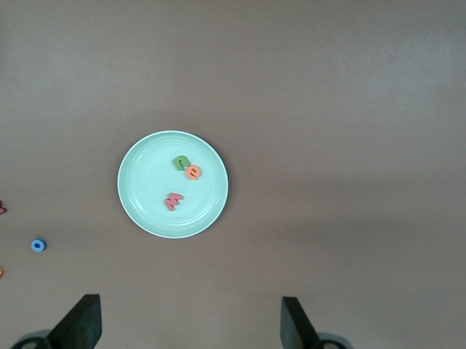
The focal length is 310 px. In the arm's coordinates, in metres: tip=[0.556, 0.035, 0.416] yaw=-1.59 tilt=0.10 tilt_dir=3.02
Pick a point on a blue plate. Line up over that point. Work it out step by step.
Blue plate: at (149, 176)
Where the gripper would land: (207, 176)
Gap right in the image ≈ -0.108 m
Gap up in the image ≈ 0.001 m
Image right, in the arm's axes = (cos(yaw), sin(yaw)) = (cos(-1.59), sin(-1.59)) = (-0.019, -1.000)
Image up, in the arm's axes = (-sin(yaw), cos(yaw)) = (1.000, -0.019)
Move = gap right * image right + gap up * image up = -0.108 * (-0.019, -1.000) + 0.001 * (1.000, -0.019) = (0.003, 0.108) m
New position = tip + move = (0.556, 0.035) + (0.003, 0.108) = (0.559, 0.143) m
Length of the move = sqrt(0.003^2 + 0.108^2) = 0.108 m
Lined up before the move (within 0.02 m)? 0.108 >= 0.02, so no
